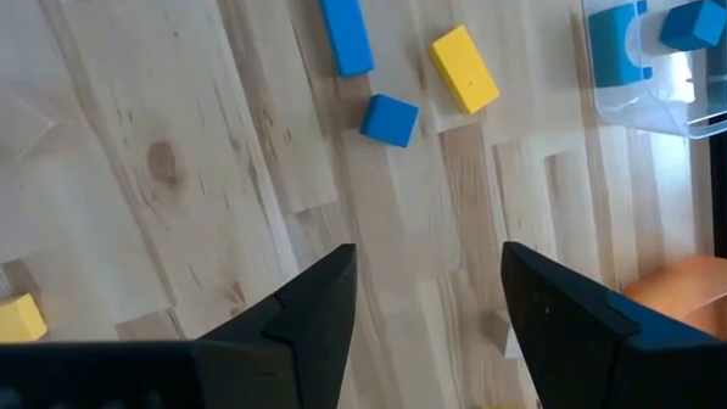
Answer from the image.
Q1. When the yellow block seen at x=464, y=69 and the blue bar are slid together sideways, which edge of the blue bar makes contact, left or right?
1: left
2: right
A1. 2: right

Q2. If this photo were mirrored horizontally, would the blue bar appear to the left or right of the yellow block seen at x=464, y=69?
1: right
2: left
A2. 1: right

